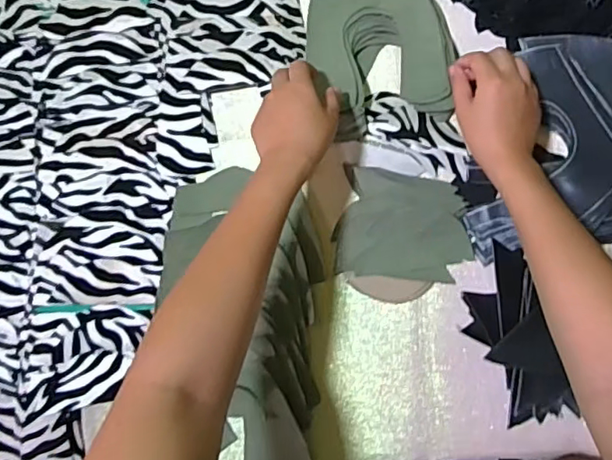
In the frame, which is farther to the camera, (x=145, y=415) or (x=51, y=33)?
(x=51, y=33)

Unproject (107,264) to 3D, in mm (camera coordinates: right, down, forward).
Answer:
(-192, 33, 609)

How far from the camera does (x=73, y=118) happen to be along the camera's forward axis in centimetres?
62.5

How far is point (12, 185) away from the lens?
25.04 inches

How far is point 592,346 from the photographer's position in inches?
13.79

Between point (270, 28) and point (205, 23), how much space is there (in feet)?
0.225

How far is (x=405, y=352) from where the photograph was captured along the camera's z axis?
22.51 inches

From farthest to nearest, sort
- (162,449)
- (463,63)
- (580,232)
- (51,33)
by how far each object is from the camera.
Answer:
(51,33) > (463,63) > (580,232) > (162,449)

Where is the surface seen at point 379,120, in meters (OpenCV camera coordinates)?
(0.080, -0.115, 0.578)

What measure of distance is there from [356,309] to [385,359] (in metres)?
0.059

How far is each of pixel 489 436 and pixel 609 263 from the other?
251 mm

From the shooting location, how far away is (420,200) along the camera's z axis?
0.551m

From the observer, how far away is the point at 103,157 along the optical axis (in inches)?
24.34

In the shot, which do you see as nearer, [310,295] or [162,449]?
[162,449]

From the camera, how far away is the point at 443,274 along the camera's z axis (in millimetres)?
561

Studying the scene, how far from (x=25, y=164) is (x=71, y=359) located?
204 millimetres

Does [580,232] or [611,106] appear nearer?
[580,232]

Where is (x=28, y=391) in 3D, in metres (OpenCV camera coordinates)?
(-0.258, 0.153, 0.605)

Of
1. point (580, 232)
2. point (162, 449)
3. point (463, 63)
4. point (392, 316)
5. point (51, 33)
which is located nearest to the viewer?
point (162, 449)

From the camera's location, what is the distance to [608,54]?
51.7 centimetres

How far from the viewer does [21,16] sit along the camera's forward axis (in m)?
0.648

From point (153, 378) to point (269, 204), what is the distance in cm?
14.5

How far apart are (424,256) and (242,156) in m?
0.220
